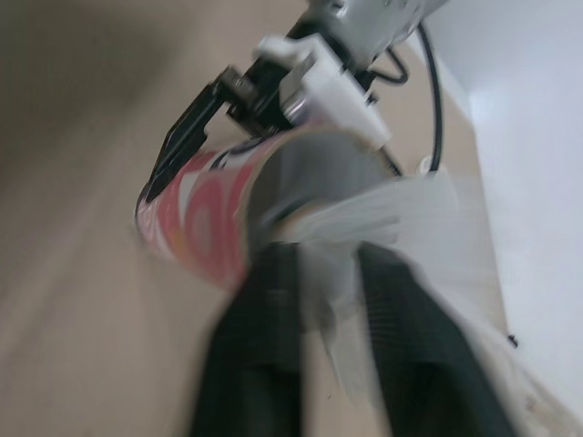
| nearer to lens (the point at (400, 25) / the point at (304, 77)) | the point at (304, 77) |
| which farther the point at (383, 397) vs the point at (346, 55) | the point at (346, 55) |
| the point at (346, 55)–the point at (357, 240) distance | 5.3 inches |
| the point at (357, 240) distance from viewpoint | 4.0 inches |
